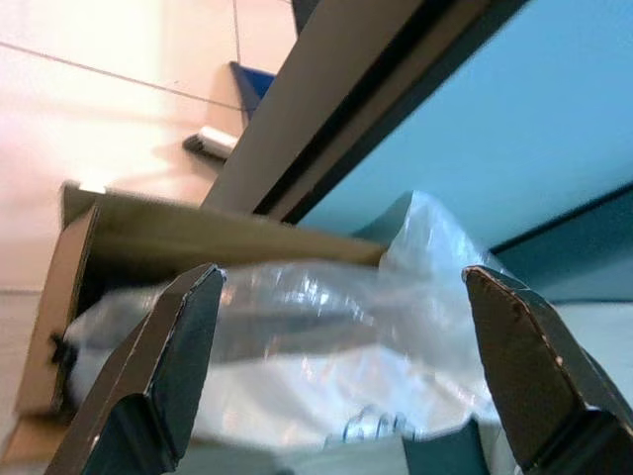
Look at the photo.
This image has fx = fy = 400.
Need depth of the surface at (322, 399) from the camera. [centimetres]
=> 31.9 centimetres, roughly.
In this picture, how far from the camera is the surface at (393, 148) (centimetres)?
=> Approximately 38.1 centimetres.
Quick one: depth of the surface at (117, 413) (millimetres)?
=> About 64 millimetres.
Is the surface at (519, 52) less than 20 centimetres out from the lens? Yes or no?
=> No.
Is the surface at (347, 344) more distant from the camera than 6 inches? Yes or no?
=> Yes.
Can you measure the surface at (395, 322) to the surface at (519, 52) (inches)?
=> Looks like 9.4 inches.
